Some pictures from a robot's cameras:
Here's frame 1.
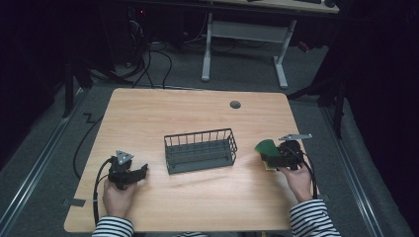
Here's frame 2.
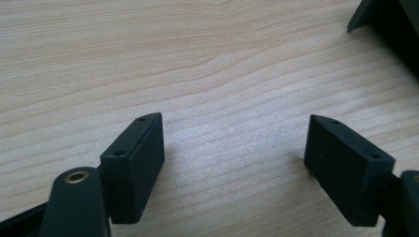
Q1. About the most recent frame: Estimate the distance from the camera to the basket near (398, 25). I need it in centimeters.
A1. 15.2 cm

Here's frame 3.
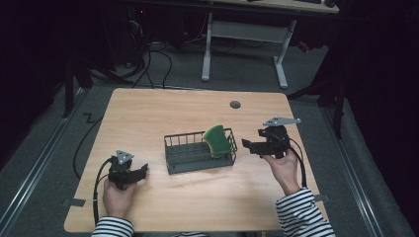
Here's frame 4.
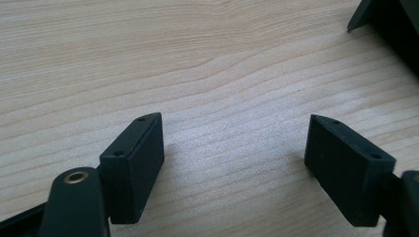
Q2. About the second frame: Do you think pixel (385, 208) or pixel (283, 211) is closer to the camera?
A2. pixel (385, 208)

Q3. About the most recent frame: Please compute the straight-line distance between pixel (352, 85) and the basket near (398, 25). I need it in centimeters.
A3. 6.7 cm

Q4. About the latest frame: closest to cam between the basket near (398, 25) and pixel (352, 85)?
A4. pixel (352, 85)

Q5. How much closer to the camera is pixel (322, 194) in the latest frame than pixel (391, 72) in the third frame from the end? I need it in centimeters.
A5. 3.2 cm

